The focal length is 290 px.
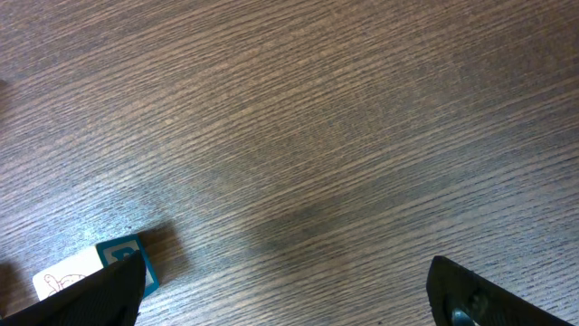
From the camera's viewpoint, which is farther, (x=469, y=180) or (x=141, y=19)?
(x=141, y=19)

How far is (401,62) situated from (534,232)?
99 mm

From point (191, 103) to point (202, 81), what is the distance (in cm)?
1.3

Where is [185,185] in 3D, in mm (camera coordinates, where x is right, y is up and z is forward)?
(-51, -12, 147)

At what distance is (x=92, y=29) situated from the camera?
15.9 centimetres

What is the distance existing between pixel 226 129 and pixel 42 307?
0.101 meters

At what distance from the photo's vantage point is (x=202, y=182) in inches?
5.78

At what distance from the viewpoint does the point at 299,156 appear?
14.3cm

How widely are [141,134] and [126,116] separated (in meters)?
0.013

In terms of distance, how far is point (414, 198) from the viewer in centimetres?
13.7

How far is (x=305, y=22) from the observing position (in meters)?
0.148

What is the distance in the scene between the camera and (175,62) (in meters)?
0.153

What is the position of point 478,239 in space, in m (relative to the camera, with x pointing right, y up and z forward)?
(0.088, -0.035, 0.133)

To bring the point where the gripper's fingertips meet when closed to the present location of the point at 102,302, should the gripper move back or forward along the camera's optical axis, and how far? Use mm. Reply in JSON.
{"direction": "back", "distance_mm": 21}

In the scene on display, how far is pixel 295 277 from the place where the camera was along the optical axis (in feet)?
0.456

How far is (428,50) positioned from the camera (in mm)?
141

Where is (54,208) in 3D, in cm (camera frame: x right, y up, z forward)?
(-12.2, -2.4, 15.2)

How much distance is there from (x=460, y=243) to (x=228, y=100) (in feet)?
0.426

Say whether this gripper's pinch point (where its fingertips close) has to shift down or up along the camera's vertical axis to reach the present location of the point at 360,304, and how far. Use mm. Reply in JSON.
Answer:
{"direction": "down", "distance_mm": 31}

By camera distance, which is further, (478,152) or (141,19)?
(141,19)

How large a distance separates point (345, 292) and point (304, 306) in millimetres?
20

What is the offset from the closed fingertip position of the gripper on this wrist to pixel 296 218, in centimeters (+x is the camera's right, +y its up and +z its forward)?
(0.5, 0.8, 4.6)

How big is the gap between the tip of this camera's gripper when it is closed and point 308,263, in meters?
0.047

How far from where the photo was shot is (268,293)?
14.0 centimetres
